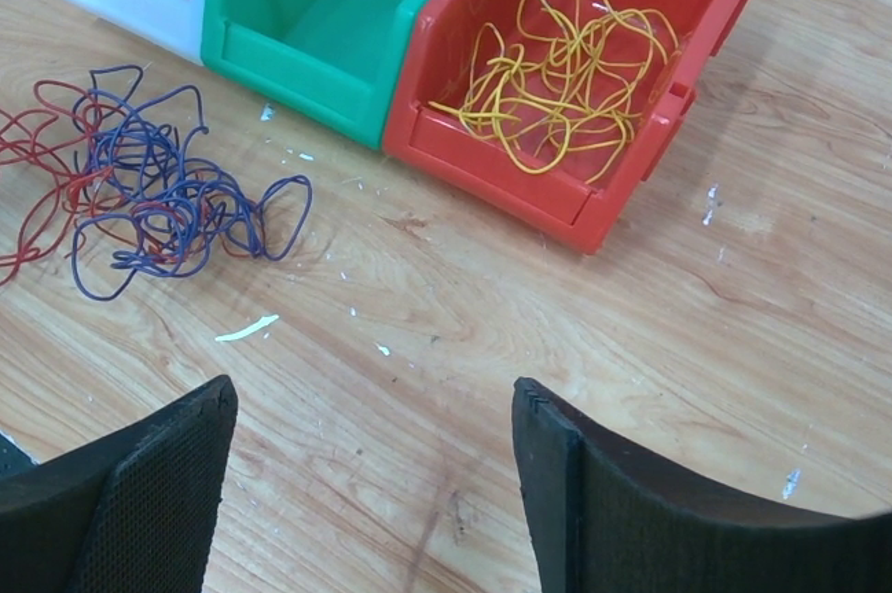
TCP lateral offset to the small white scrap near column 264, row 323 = Left 2.5 inches
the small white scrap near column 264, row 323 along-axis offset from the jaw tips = 4.4 inches
